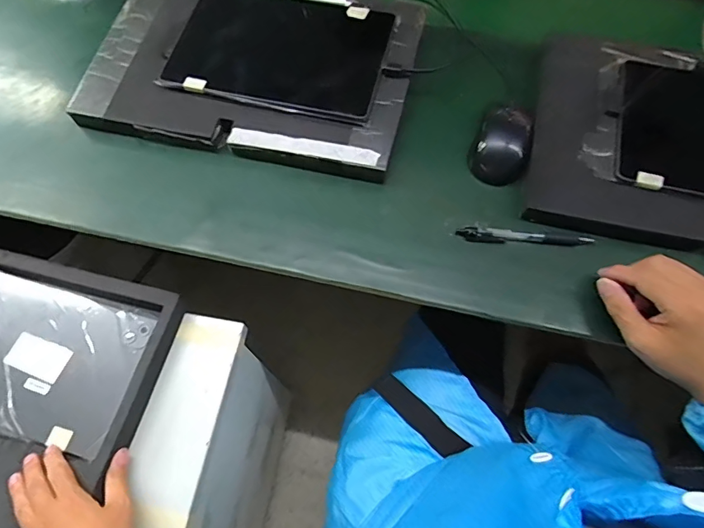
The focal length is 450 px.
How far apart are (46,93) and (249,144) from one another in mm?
283

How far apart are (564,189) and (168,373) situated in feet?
1.684

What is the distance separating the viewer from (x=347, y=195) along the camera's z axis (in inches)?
19.62

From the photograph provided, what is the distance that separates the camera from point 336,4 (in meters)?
0.562

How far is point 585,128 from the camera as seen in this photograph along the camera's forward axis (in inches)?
19.97

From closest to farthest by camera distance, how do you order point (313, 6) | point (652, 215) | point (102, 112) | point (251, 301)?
1. point (652, 215)
2. point (102, 112)
3. point (313, 6)
4. point (251, 301)

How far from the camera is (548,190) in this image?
1.635 feet

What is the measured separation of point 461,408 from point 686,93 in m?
0.453

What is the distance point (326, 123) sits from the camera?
50.7 centimetres

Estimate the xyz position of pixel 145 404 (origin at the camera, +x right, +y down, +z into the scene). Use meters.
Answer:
(-0.244, 0.166, 0.524)

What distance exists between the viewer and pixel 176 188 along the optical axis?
509 millimetres

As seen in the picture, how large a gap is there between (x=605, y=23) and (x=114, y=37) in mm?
761

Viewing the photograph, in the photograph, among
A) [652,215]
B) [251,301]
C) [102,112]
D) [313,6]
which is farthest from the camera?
[251,301]

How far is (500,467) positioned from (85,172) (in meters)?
0.551

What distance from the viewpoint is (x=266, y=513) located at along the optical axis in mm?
974

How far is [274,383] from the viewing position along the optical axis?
0.848 meters

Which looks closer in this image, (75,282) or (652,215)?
(652,215)

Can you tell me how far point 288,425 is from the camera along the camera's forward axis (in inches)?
41.57

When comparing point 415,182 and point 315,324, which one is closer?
point 415,182

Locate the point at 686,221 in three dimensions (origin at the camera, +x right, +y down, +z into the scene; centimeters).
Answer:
(34.0, -4.3, 45.8)

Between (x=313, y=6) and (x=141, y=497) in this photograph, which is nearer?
(x=141, y=497)

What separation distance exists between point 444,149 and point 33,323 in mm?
542

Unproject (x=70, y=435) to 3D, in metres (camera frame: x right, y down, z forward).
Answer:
(-0.319, 0.194, 0.501)
